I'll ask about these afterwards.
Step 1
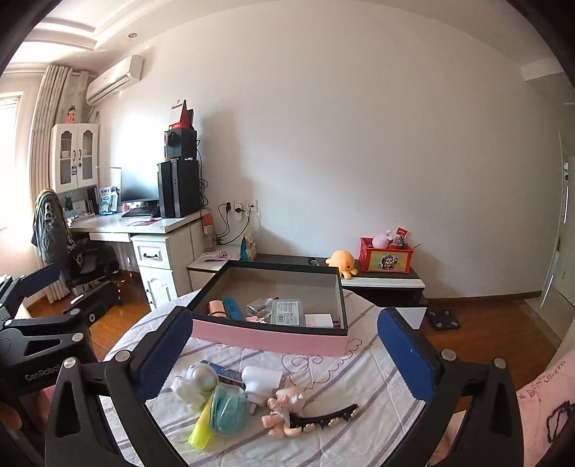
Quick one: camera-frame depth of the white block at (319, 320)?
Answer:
Approximately 0.38m.
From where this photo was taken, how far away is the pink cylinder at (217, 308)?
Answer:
Approximately 0.39m.
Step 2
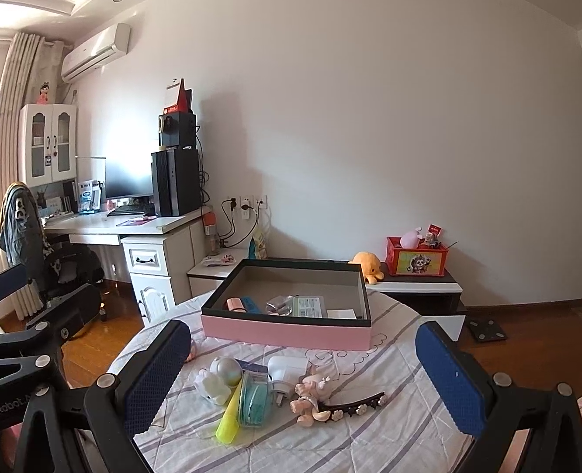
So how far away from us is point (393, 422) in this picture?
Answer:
Approximately 0.25m.
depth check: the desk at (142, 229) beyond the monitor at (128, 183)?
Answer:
No.
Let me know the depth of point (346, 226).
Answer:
Approximately 1.59m.
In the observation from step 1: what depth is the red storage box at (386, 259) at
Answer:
Approximately 1.29m.
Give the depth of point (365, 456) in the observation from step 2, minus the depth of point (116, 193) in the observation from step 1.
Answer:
-1.47m.
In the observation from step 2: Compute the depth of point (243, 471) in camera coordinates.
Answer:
Approximately 0.20m.
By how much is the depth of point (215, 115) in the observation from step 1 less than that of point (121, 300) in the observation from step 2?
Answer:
0.52m.
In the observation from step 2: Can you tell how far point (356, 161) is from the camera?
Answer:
Approximately 1.49m.
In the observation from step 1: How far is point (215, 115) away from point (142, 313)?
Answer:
Approximately 1.64m.
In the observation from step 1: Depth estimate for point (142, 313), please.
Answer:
Approximately 1.46m.
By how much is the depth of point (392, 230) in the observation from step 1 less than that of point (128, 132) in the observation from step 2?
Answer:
0.24m.
